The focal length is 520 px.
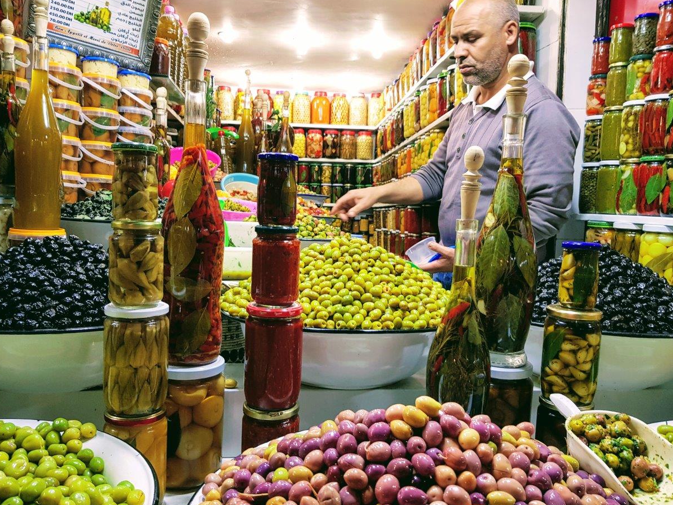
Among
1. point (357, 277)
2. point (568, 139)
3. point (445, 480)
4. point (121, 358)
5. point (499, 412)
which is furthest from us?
point (568, 139)

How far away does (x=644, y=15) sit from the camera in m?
2.19

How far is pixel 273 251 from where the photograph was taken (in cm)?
75

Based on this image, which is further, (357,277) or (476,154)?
(357,277)

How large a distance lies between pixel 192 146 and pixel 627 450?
29.8 inches

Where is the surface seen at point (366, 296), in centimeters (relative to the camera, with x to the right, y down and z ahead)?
(6, 8, 99)

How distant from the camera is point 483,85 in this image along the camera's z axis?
261 cm

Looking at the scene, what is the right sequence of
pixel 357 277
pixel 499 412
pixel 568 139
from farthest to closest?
pixel 568 139 → pixel 357 277 → pixel 499 412

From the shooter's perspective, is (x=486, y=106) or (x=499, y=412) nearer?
(x=499, y=412)

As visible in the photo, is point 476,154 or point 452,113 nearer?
point 476,154

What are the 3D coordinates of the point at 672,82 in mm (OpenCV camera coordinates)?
(1290, -652, 1998)

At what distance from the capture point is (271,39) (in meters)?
5.80

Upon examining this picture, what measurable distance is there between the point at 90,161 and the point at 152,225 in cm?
169

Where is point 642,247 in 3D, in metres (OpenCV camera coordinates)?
(1.23, -0.02, 2.09)

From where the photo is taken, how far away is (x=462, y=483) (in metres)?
0.51

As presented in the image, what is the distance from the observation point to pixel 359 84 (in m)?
7.84

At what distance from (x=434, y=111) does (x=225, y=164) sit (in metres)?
1.58

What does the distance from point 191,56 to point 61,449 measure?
22.5 inches

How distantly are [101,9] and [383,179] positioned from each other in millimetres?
4264

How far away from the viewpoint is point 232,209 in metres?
2.27

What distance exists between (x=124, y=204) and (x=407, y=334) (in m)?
0.51

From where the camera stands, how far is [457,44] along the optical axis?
8.48ft

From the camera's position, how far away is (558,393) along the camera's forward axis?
31.9 inches
